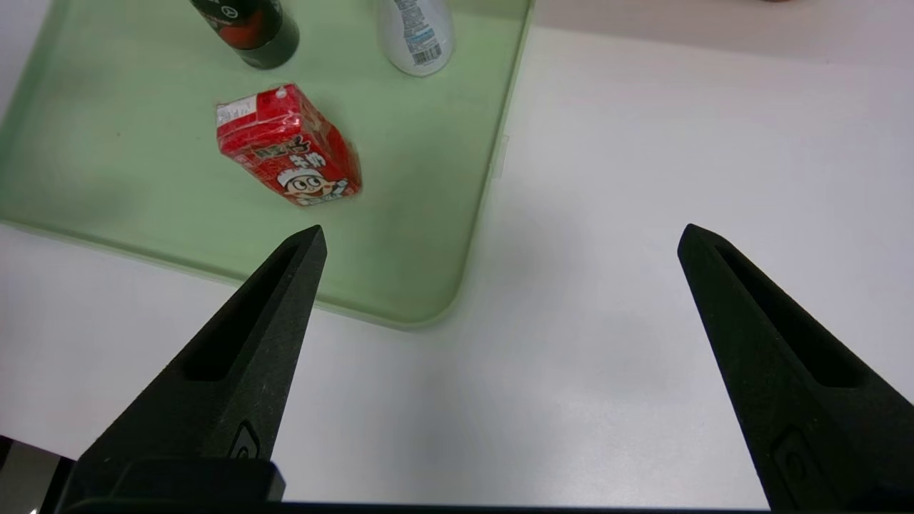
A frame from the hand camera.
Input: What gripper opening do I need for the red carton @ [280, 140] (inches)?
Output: 2.1 inches
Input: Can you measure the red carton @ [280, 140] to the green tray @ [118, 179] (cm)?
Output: 19.6 centimeters
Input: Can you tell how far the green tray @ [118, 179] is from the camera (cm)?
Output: 34.6 centimeters
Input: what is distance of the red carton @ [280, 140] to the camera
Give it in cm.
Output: 24.0 centimeters
